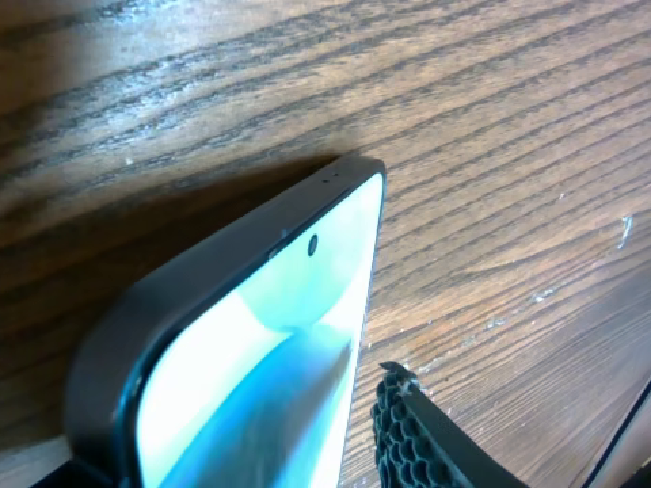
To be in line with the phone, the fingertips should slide 0.007 m left.
